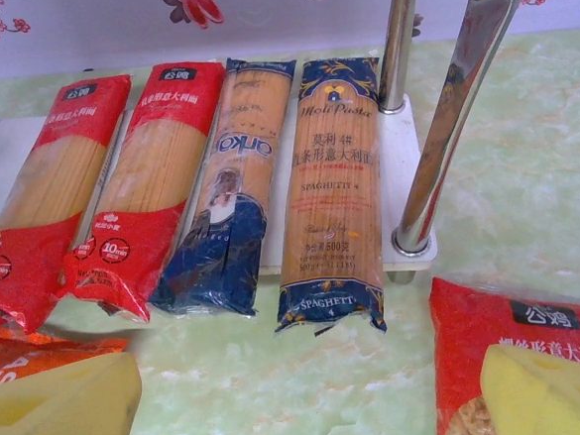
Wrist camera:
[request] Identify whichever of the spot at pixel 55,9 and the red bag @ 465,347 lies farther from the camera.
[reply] The spot at pixel 55,9 is further away.
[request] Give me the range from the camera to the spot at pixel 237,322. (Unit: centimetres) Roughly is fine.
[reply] It's roughly 36 centimetres from the lens.
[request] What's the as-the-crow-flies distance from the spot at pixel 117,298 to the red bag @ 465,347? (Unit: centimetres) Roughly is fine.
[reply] It's about 26 centimetres.
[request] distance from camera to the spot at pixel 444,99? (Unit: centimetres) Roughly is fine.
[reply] Roughly 18 centimetres from the viewpoint.
